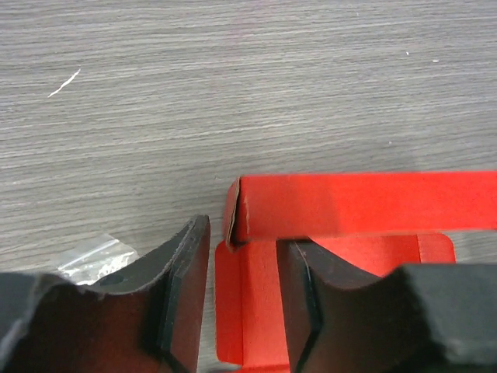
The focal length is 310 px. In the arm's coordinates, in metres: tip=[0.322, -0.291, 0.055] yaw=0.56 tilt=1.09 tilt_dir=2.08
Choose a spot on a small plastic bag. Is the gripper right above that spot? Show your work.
Small plastic bag: pixel (101, 256)
Spot straight below the gripper: (242, 225)
Gap right in the picture ~ -0.079 m
Gap up in the picture ~ -0.015 m
Picture right, in the arm's axes = (cos(yaw), sin(yaw)) = (cos(0.56), sin(0.56)) = (0.847, 0.531)
Picture up, in the arm's axes = (-sin(yaw), cos(yaw)) = (-0.531, 0.847)
Move = gap right * picture right + gap up * picture up = -0.079 * (0.847, 0.531) + (-0.015) * (-0.531, 0.847) = (-0.059, -0.055) m
New position = tip + move = (0.322, -0.291) + (-0.059, -0.055) = (0.263, -0.346) m
Length of the move = sqrt((-0.059)**2 + (-0.055)**2) = 0.081 m
Lined up (within 0.02 m)? 0.081 >= 0.02, so no
